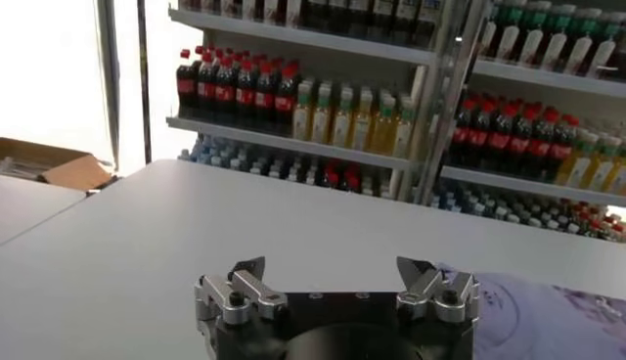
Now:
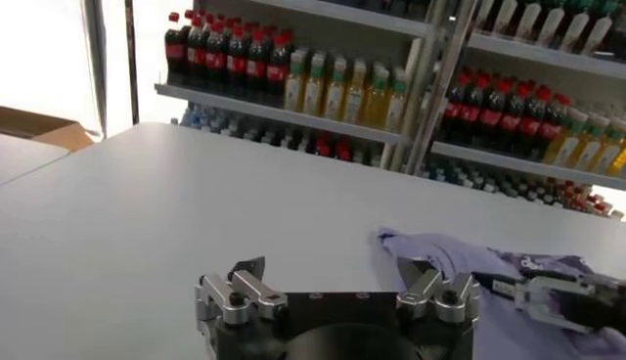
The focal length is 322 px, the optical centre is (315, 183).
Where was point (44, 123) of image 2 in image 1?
[59, 156]
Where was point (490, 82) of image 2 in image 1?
[496, 106]
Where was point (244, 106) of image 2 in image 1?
[253, 136]
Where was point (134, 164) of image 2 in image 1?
[148, 205]
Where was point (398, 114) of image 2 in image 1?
[406, 140]
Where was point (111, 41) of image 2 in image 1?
[125, 76]
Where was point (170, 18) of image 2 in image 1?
[181, 54]
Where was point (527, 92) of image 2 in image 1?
[534, 114]
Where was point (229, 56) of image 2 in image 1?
[238, 88]
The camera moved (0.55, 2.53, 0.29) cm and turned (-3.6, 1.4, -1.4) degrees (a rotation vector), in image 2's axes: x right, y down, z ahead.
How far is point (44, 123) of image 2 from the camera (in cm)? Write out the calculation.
In image 1: (59, 156)
Lens distortion: small
Corrected for the turn = (59, 156) rotated by (3.6, -1.4, 1.4) degrees = (45, 128)
Disparity in y = 128 - 123 = 5 px, too small to triangulate
Depth ≈ 190.0 cm
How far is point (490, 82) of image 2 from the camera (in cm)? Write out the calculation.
In image 1: (496, 106)
Lens distortion: small
Corrected for the turn = (496, 106) rotated by (3.6, -1.4, 1.4) degrees = (491, 90)
Disparity in y = 90 - 82 = 8 px, too small to triangulate
Depth ≈ 113.1 cm
